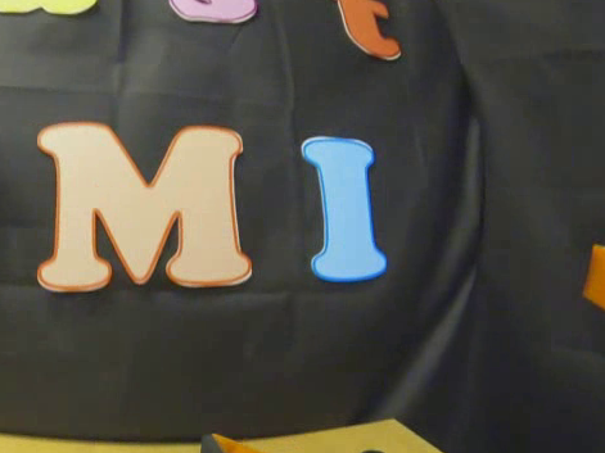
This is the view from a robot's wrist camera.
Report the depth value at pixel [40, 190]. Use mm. Around 527 mm
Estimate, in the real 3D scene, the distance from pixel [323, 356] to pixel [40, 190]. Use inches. Around 23.4 in
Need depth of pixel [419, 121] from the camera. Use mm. Around 896 mm
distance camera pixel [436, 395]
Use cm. Around 78.0 cm
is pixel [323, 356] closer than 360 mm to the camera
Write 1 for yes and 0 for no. 0
